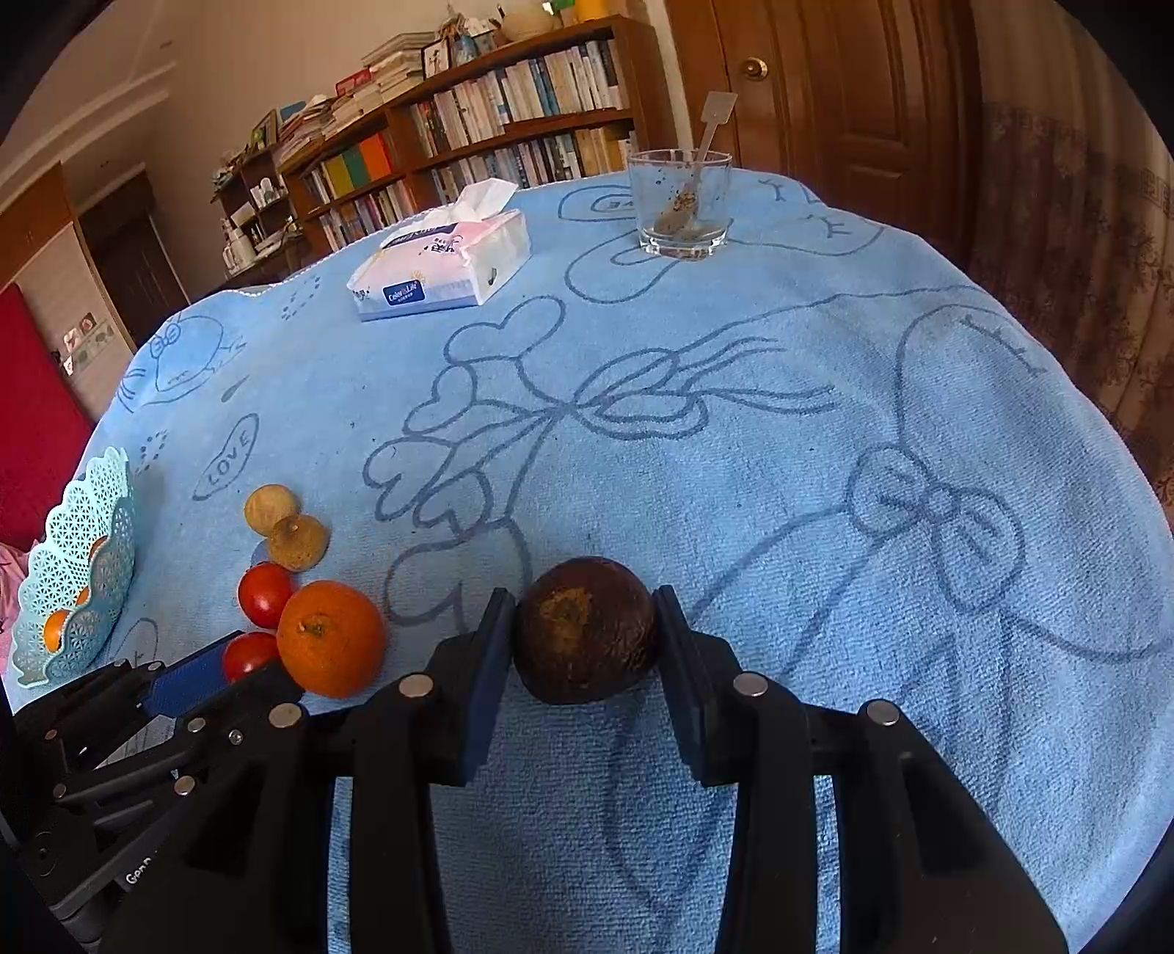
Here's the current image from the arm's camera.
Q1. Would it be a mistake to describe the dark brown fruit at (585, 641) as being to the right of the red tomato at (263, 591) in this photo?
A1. no

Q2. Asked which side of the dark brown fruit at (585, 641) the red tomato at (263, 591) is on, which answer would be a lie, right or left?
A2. right

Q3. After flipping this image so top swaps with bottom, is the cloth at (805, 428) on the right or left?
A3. right

